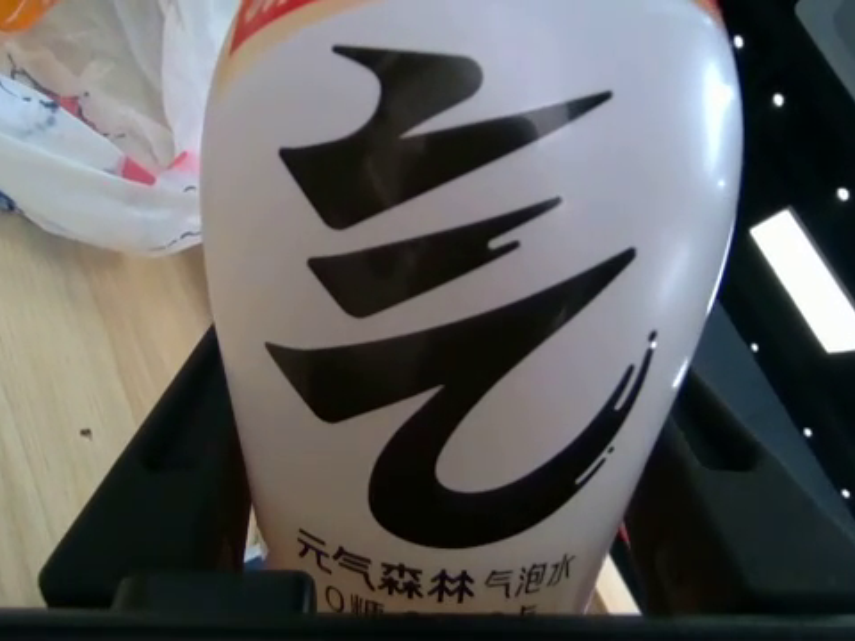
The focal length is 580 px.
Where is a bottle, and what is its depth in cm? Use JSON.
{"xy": [472, 152], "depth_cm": 5.8}
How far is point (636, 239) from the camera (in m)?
0.062
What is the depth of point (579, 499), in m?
0.076
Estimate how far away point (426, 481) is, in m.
0.072
